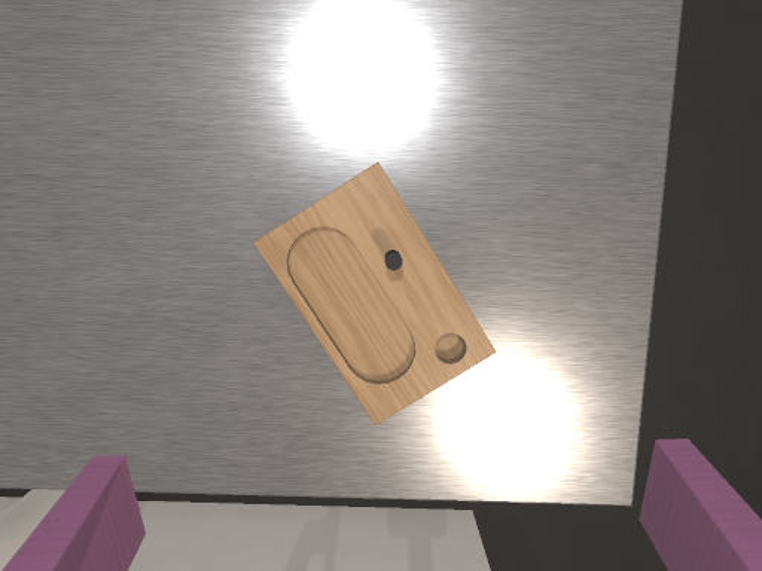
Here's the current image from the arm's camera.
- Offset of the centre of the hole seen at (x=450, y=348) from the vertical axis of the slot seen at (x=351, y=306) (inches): 2
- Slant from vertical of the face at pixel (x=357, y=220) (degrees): 90
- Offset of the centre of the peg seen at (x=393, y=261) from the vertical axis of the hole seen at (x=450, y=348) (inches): 2
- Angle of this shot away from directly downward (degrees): 8
